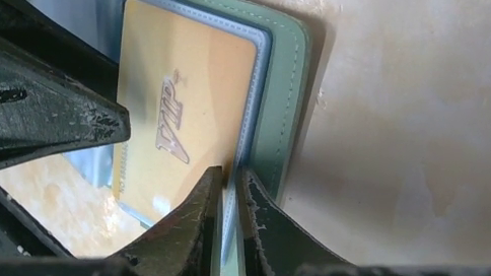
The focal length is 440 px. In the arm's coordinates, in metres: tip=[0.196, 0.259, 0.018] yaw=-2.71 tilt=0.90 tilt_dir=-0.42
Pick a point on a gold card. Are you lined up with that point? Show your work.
Gold card: pixel (186, 63)
Spot straight below the gripper: (244, 168)
Gap right in the image ~ -0.016 m
Gap up in the image ~ 0.037 m
Image right, in the arm's axes = (cos(yaw), sin(yaw)) = (cos(-2.71), sin(-2.71)) = (-0.908, -0.418)
Image up, in the arm's axes = (-sin(yaw), cos(yaw)) = (0.418, -0.908)
Move = gap right * image right + gap up * image up = -0.016 * (-0.908, -0.418) + 0.037 * (0.418, -0.908) = (0.030, -0.027) m
Goal = tip + move = (0.196, 0.259) + (0.030, -0.027) = (0.226, 0.232) m
Distance to move = sqrt(0.030**2 + (-0.027)**2) = 0.040 m
Lined up (within 0.02 m)? 0.040 >= 0.02, so no
